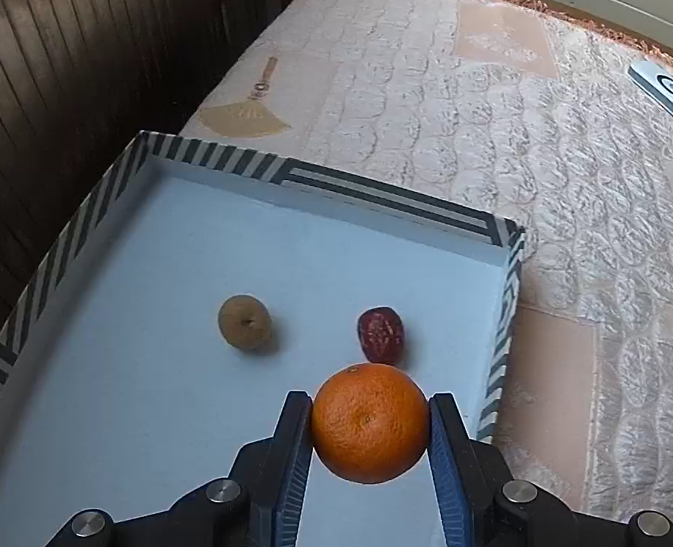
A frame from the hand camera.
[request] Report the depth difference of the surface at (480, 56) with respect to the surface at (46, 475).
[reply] Just about 189 millimetres.
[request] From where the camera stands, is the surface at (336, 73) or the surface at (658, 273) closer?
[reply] The closer one is the surface at (658, 273).
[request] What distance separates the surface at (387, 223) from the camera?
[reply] I'd say 241 millimetres.
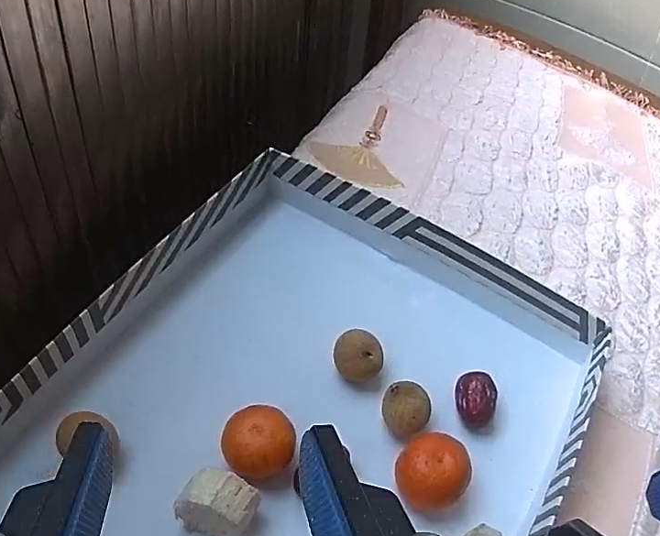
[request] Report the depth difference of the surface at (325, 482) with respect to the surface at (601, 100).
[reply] Just about -432 millimetres.
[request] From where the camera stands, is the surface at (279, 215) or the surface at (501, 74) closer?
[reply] The closer one is the surface at (279, 215).
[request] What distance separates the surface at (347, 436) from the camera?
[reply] I'd say 256 millimetres.
